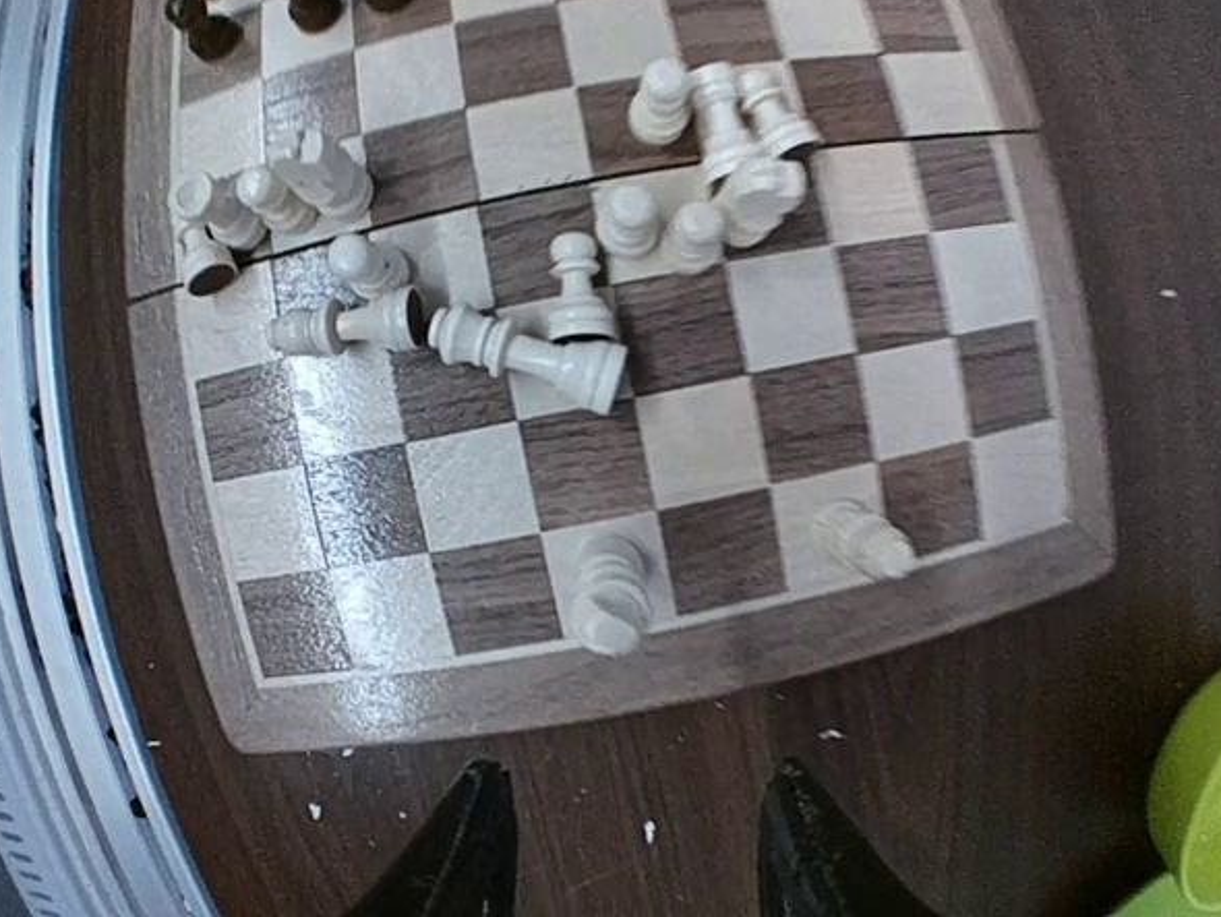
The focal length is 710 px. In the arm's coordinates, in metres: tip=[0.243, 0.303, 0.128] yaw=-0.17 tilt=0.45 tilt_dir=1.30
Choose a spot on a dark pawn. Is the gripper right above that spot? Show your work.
Dark pawn: at (212, 36)
Where the gripper would land: (619, 634)
Error right in the image ≈ -0.121 m
Error up in the image ≈ 0.175 m
Image right, in the arm's axes = (cos(yaw), sin(yaw)) = (cos(-0.17), sin(-0.17)) = (0.986, -0.169)
Image up, in the arm's axes = (-sin(yaw), cos(yaw)) = (0.169, 0.986)
Move = error right × image right + error up × image up = -0.121 × (0.986, -0.169) + 0.175 × (0.169, 0.986) = (-0.090, 0.193) m
Goal = tip + move = (0.243, 0.303) + (-0.090, 0.193) = (0.153, 0.496) m
Distance to move = √((-0.090)² + 0.193²) = 0.213 m
Lined up (within 0.02 m)? 0.213 ≥ 0.02, so no
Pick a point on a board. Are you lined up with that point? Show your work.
Board: at (377, 512)
Where the gripper would land: (619, 634)
Error right in the image ≈ -0.064 m
Error up in the image ≈ 0.034 m
Image right, in the arm's axes = (cos(yaw), sin(yaw)) = (cos(-0.17), sin(-0.17)) = (0.986, -0.169)
Image up, in the arm's axes = (-sin(yaw), cos(yaw)) = (0.169, 0.986)
Move = error right × image right + error up × image up = -0.064 × (0.986, -0.169) + 0.034 × (0.169, 0.986) = (-0.057, 0.044) m
Goal = tip + move = (0.243, 0.303) + (-0.057, 0.044) = (0.186, 0.347) m
Distance to move = √((-0.057)² + 0.044²) = 0.072 m
Lined up (within 0.02 m)? 0.072 ≥ 0.02, so no
